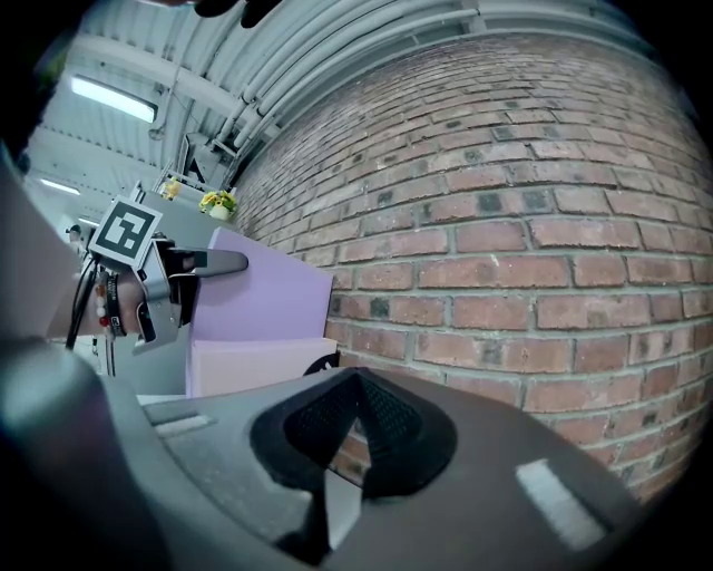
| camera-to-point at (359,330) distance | 320 mm |
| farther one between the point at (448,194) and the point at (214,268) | The point at (448,194) |
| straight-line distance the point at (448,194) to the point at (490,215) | 86 mm |
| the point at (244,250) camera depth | 216 mm |
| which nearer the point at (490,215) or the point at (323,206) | The point at (490,215) |
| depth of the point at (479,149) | 239 mm |
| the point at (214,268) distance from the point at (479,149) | 493 mm |
